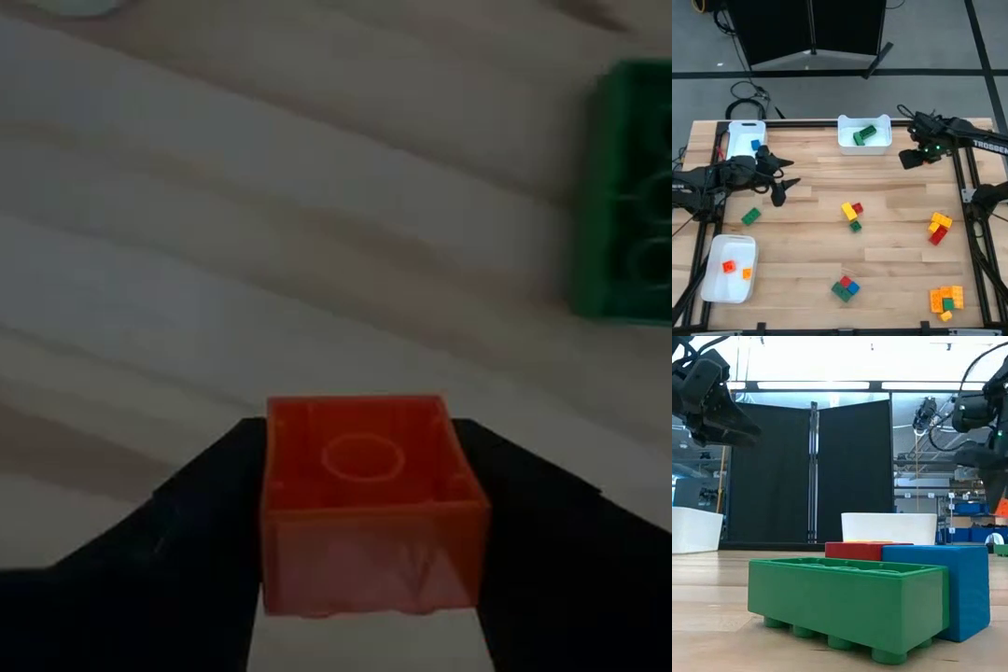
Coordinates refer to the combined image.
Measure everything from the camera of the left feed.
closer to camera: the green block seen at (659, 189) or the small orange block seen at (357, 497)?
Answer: the small orange block
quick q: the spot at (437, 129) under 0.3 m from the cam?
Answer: yes
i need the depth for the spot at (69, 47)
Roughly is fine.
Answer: 18 cm
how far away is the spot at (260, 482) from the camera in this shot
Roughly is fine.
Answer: 9 cm
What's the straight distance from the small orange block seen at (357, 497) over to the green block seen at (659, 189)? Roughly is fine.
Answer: 12 cm
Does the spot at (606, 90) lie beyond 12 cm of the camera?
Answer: yes
